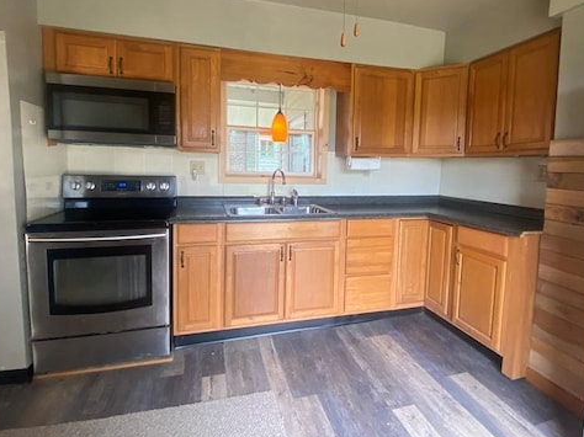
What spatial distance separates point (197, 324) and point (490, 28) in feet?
10.2

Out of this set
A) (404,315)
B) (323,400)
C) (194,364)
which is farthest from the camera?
(404,315)

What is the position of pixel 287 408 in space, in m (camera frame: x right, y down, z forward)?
(-0.02, 0.99, 1.89)

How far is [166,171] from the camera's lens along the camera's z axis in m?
2.77

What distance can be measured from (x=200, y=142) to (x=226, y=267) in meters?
0.95

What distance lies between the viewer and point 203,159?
284cm

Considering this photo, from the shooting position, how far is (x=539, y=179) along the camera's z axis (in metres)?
2.42

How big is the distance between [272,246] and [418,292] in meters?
1.31

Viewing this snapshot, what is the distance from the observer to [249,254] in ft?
8.10

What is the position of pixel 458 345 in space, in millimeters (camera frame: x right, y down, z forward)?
(1210, 905, 2514)

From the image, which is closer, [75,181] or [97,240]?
[97,240]

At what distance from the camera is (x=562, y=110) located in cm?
187

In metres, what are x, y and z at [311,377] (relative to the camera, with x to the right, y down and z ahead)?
(0.12, 0.95, 2.15)

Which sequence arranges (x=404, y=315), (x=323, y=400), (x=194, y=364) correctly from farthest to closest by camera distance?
(x=404, y=315) → (x=194, y=364) → (x=323, y=400)

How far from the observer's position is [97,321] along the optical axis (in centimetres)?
219

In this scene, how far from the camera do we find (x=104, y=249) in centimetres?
213

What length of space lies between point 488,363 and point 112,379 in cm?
236

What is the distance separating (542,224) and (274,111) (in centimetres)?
267

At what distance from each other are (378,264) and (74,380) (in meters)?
2.15

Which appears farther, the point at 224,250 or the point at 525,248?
the point at 224,250

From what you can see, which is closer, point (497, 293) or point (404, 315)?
point (497, 293)

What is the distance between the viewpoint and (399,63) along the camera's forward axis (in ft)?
9.46

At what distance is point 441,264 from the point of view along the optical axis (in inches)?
105
